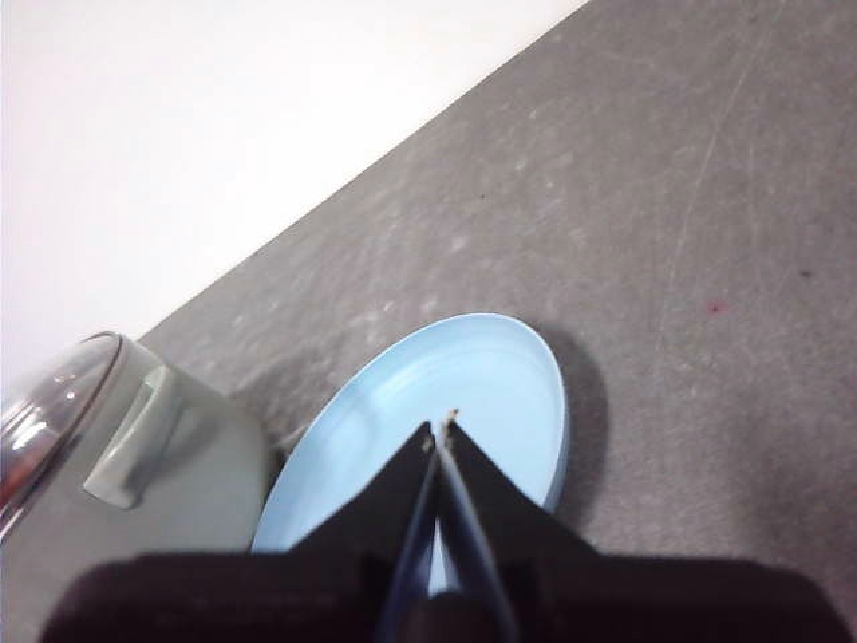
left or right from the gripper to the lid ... left
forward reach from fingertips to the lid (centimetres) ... 27.0
